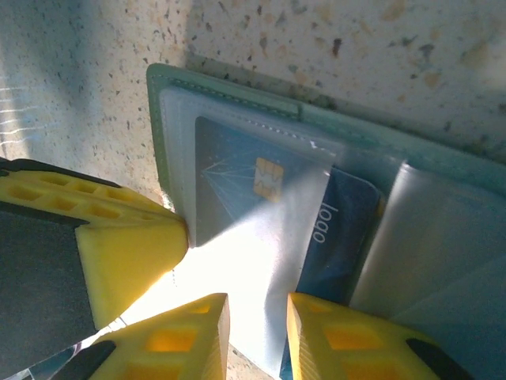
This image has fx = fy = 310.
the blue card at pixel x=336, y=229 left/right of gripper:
right
